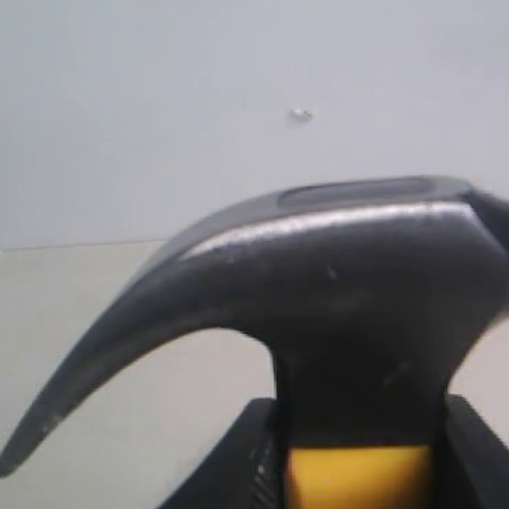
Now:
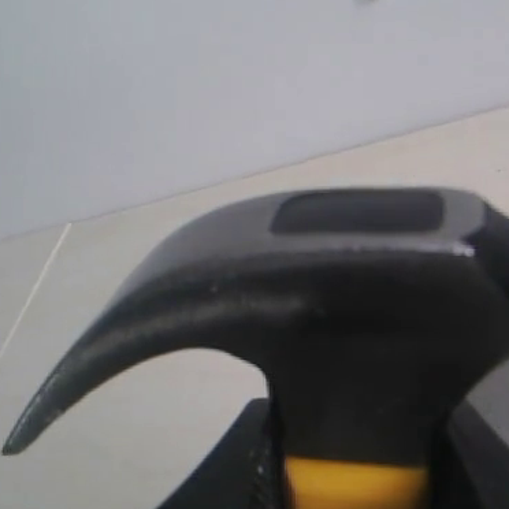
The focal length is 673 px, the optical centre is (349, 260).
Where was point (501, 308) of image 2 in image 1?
moved
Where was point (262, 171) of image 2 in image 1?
hidden
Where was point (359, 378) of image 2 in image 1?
moved
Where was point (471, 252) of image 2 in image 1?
moved
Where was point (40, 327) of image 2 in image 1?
out of view
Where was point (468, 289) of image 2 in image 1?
moved
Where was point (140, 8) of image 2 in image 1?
[107, 87]
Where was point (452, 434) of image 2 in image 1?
on the gripper
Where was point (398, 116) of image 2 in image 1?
hidden
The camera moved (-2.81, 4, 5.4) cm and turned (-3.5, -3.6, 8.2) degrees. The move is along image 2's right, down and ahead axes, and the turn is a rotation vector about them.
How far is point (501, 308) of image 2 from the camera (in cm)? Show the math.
In image 1: it moved, so can't triangulate
Depth by eye ≈ 8.1 cm
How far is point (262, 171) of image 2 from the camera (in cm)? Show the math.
In image 1: hidden, so can't triangulate
Depth by eye ≈ 66.2 cm
